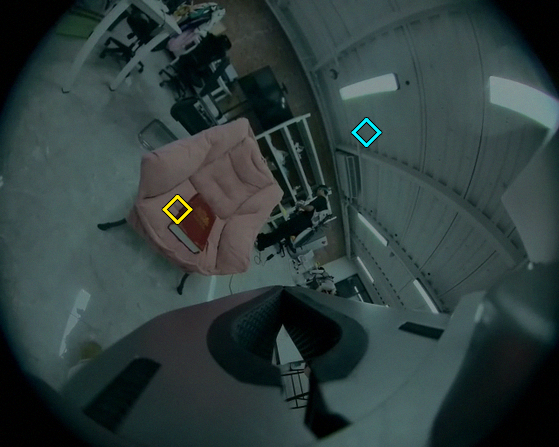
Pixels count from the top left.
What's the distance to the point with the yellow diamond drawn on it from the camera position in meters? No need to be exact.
About 0.5 metres.
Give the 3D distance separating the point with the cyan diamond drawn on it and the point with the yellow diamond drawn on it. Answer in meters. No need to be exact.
Roughly 3.1 metres in a straight line.
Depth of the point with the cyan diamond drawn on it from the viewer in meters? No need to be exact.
2.0 metres or so.
